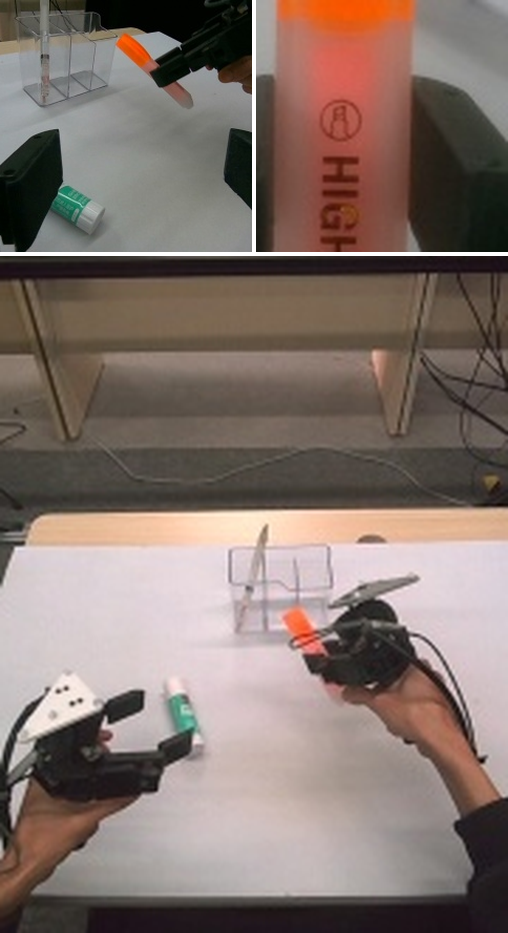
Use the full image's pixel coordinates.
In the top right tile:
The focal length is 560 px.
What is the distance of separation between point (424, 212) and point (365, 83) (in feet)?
0.070

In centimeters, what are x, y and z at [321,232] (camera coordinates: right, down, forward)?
(-0.9, 1.5, 8.1)

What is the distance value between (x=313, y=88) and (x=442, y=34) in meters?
0.140

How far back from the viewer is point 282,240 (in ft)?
0.265

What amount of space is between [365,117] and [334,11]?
0.015 metres

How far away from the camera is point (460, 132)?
0.256 feet

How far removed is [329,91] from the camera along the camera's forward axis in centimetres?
7.8

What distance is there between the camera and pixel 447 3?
0.216 meters

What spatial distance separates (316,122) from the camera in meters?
0.079

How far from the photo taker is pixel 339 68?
3.08 inches

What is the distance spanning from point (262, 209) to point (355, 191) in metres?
0.019

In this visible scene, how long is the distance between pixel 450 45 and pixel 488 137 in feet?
0.446

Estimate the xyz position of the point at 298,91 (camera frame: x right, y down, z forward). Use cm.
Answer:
(-1.2, -0.5, 7.8)

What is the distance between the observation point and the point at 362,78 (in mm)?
79

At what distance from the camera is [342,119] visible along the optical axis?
79 millimetres

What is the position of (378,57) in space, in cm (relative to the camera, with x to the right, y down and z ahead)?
(-0.1, -1.0, 7.9)

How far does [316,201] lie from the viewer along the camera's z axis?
80 millimetres

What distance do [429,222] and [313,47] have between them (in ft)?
0.100
